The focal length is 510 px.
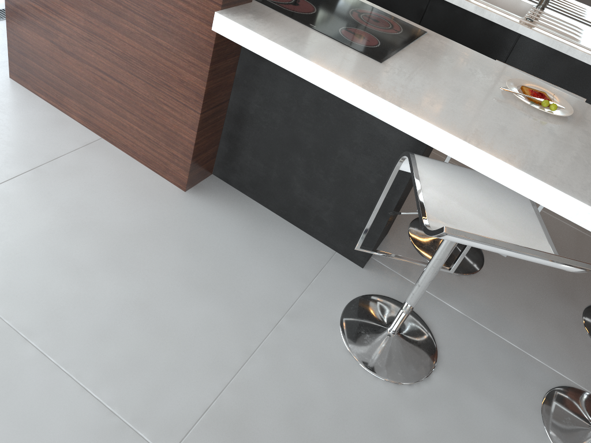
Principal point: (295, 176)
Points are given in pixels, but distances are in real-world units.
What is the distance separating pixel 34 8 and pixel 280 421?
5.85 ft

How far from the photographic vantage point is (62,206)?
1798mm

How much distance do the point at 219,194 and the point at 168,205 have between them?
0.74 ft

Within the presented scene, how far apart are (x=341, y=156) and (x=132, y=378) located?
38.0 inches

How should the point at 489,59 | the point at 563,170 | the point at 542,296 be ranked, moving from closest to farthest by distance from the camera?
the point at 563,170 < the point at 489,59 < the point at 542,296

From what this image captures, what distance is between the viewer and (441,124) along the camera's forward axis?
139 centimetres

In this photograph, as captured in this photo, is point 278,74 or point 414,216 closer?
point 278,74

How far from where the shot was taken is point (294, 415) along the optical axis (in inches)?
56.5

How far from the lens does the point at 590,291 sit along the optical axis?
2.27 meters

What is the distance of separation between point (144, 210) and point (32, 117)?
70cm

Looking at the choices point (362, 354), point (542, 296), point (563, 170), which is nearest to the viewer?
point (563, 170)

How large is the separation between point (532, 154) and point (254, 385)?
102 cm

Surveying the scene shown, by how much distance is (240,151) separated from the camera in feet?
6.68

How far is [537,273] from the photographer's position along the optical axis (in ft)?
7.41

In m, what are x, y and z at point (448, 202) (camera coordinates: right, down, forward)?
(0.40, 0.07, 1.33)

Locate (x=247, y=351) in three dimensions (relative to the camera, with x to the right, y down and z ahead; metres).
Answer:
(-0.15, 0.53, 1.55)

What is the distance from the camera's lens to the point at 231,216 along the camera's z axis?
2.00m

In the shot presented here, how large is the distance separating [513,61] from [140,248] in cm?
208

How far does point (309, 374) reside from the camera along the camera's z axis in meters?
1.55

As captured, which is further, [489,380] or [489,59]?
[489,59]

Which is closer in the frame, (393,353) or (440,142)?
(440,142)

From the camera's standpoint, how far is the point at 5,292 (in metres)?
1.48

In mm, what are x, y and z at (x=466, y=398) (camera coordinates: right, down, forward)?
(550, 716, 1638)
